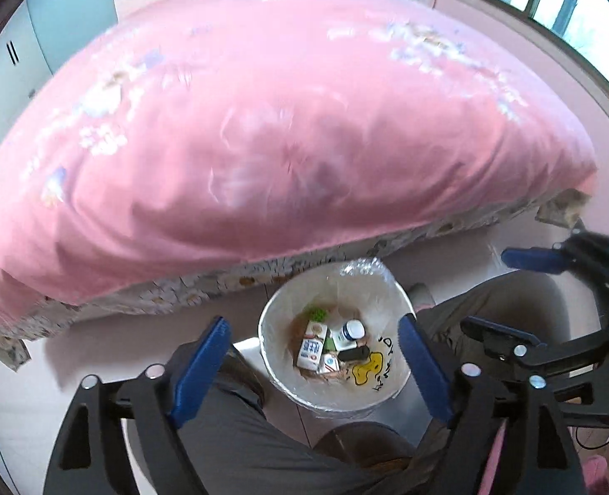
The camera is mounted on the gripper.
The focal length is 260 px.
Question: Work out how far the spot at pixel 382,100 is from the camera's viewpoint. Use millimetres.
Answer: around 227mm

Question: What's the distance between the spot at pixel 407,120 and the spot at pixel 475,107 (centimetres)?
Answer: around 12.6cm

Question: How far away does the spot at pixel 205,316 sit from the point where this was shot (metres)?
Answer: around 0.657m

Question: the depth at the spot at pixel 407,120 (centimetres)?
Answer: around 23.0cm

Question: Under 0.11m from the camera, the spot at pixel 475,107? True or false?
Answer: false

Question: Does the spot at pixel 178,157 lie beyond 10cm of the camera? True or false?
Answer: true

